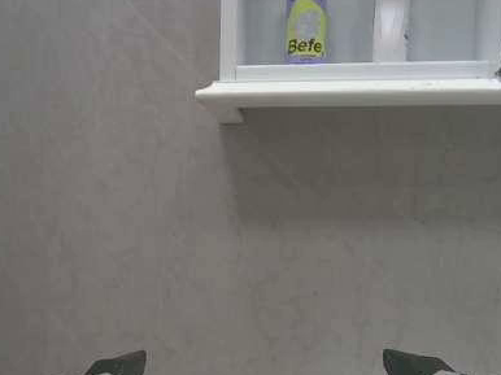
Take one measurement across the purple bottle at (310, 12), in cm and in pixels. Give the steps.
Physical span ≈ 4.2 cm
Endpoints: (287, 11), (325, 13)
Span in the image = √((325 − 287)² + (13 − 11)²) = 38 px
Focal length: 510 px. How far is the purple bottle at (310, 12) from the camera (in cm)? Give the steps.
Depth = focal length × physical span / span in the image = 510 × 4.2 / 38 = 56.4 cm
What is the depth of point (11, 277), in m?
0.685
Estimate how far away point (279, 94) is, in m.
0.502
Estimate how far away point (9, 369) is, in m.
0.693
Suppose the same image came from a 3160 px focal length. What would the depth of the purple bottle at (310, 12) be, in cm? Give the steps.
Depth = focal length × physical span / span in the image = 3160 × 4.2 / 38 = 349.3 cm
